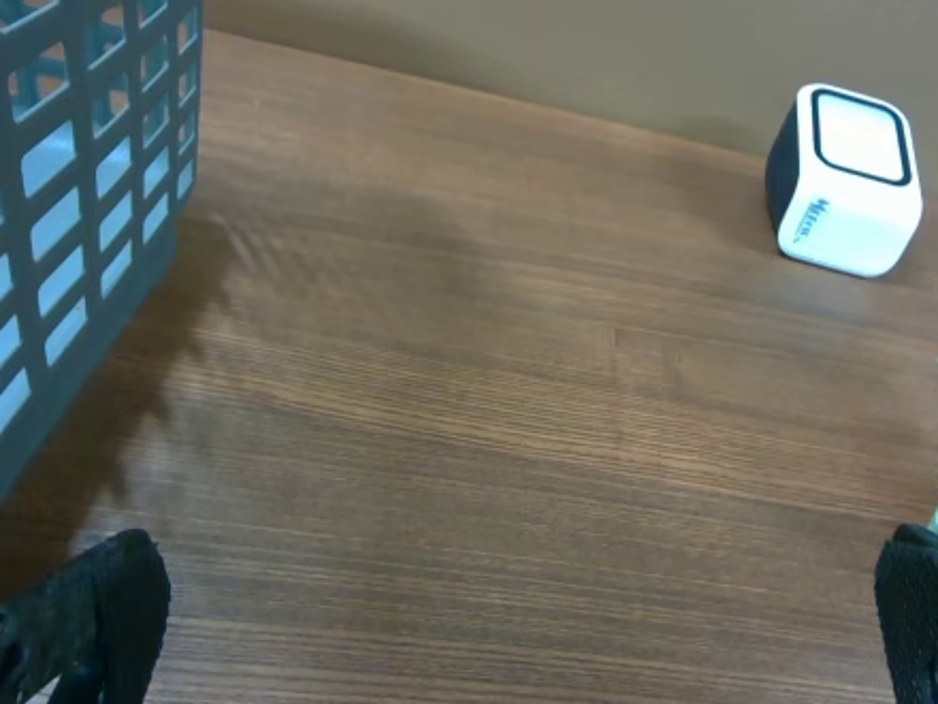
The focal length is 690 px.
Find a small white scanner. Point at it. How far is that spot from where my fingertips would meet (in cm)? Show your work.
Where the fingertips would meet: pixel (519, 566), depth: about 9.5 cm
Small white scanner: pixel (845, 193), depth: about 45.7 cm
Forward = object depth - fingertip depth = 45.7 - 9.5 = 36.2 cm
Right of the fingertips: about 21.2 cm
Down from the fingertips: about -11.9 cm
Straight-line distance = sqrt(forward^2 + right^2 + down^2) = sqrt(36.2^2 + 21.2^2 + (-11.9)^2) = 43.6 cm
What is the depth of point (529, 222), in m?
0.446
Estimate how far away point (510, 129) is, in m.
0.541
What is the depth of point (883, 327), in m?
0.448
